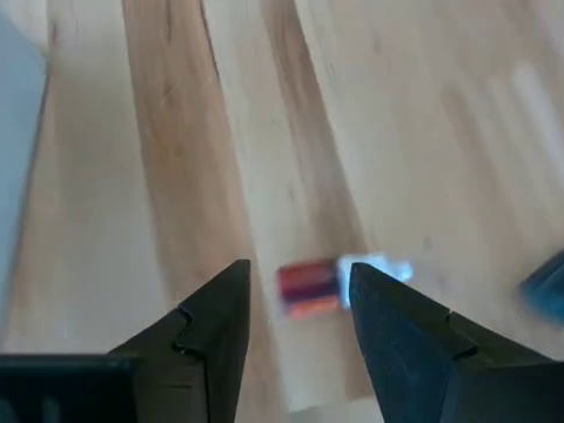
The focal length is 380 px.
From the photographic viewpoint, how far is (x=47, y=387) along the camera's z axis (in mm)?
34

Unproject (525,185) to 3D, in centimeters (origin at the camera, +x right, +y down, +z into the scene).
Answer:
(9.8, -1.1, 15.5)

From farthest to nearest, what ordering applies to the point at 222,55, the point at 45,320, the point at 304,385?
the point at 222,55 > the point at 45,320 > the point at 304,385

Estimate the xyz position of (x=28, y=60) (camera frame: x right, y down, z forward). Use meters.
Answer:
(-0.126, -0.075, 0.184)

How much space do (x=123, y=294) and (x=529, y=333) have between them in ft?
0.538

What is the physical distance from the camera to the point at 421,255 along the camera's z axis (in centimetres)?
15.4

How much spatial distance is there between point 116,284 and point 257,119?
0.099 m

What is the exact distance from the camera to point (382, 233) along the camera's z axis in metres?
0.158

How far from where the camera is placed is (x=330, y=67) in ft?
0.588

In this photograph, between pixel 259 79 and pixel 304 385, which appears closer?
pixel 304 385

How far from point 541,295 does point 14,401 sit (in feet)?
0.496

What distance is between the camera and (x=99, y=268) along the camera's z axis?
6.72 inches

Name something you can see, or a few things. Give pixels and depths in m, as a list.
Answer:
- red food coloring bottle [308, 286]: 0.151 m

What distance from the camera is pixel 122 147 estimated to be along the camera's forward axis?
0.184 m

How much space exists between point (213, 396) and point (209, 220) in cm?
11.4

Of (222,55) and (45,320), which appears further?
(222,55)

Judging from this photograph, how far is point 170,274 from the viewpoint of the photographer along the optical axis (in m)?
0.166

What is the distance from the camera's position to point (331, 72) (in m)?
0.179
